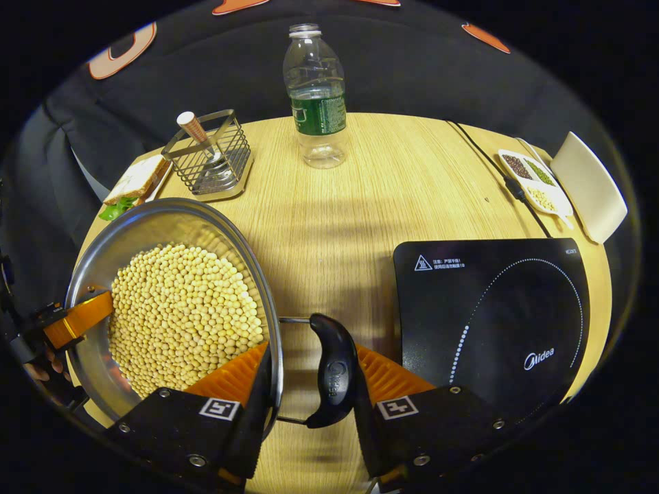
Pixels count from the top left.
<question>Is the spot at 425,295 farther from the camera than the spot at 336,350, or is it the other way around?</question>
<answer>The spot at 425,295</answer>
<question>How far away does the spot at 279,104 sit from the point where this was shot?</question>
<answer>Approximately 40.2 cm</answer>
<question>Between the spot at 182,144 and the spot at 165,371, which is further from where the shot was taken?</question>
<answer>The spot at 182,144</answer>
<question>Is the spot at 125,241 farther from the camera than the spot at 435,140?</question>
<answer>Nope</answer>
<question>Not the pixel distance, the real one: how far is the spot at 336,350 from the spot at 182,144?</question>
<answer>Approximately 59.1 cm</answer>
